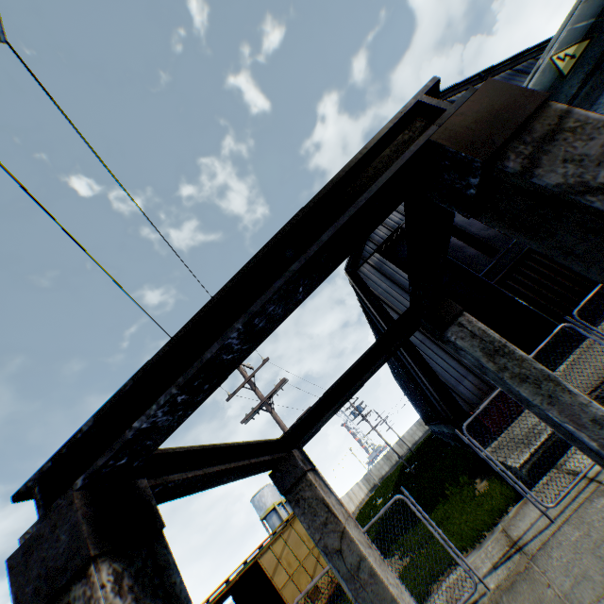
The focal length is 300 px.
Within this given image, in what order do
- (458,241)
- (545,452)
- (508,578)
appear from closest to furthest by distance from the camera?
1. (508,578)
2. (545,452)
3. (458,241)

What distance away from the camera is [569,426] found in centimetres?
234

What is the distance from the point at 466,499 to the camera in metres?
11.1

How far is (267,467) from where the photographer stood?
2756 mm

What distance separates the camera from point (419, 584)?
8.89 m

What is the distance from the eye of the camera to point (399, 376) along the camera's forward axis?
34.3 metres

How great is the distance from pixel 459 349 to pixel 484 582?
635 centimetres

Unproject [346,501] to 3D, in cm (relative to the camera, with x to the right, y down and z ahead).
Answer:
(800, 3561, 5388)

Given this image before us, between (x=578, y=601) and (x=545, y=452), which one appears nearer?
(x=578, y=601)

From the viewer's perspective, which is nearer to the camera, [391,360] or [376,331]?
[376,331]

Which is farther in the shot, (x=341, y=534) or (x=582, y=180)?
(x=341, y=534)

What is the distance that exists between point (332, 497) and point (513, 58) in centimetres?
2889

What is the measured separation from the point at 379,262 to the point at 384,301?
101 inches

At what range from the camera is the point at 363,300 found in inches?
749

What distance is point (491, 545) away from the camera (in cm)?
719

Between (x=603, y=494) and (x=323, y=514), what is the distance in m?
6.09

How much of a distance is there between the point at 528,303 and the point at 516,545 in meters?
11.9

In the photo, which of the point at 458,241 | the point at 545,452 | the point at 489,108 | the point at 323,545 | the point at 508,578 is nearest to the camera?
the point at 489,108

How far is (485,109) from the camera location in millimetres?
1090

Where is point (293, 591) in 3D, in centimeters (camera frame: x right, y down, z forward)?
(-40, 1290, 1347)

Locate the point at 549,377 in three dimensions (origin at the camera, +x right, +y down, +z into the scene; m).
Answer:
(2.04, 0.63, 2.49)

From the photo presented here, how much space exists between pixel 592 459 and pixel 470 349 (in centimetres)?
118

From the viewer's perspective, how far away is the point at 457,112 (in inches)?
44.3
